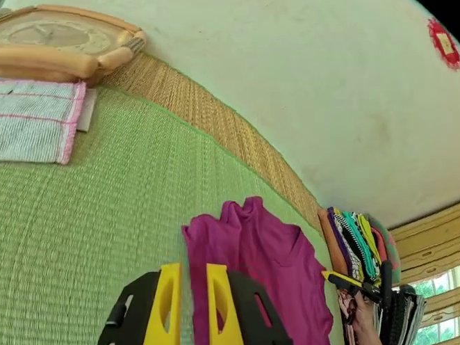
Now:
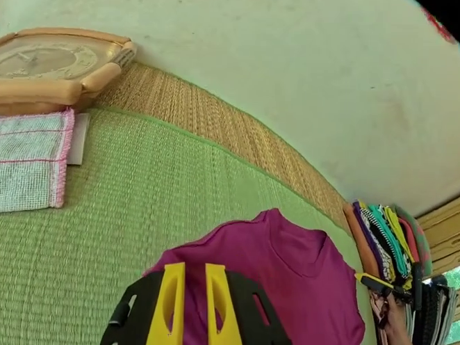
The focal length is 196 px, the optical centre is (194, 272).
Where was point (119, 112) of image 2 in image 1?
[124, 93]
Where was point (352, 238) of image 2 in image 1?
[324, 240]
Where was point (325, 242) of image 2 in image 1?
[299, 237]
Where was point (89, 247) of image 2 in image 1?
[89, 203]
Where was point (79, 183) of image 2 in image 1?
[84, 147]
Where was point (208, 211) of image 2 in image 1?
[197, 191]
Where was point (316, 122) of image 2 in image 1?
[301, 129]
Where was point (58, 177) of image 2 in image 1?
[66, 137]
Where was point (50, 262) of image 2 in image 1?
[50, 211]
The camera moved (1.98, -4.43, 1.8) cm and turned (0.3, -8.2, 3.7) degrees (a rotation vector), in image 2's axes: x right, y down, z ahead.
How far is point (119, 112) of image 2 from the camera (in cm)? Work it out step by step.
Same point in image 1: (124, 93)
Lens distortion: too large to triangulate
Depth by eye ≈ 27.2 cm
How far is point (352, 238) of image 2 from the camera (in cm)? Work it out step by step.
Same point in image 1: (324, 240)
Lens distortion: too large to triangulate
Depth by eye ≈ 76.7 cm
